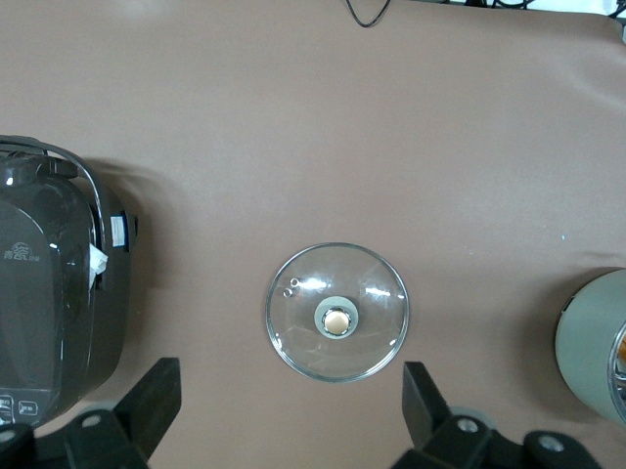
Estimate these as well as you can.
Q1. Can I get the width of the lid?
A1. 23.8 centimetres.

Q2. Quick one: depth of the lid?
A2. 61.3 centimetres.

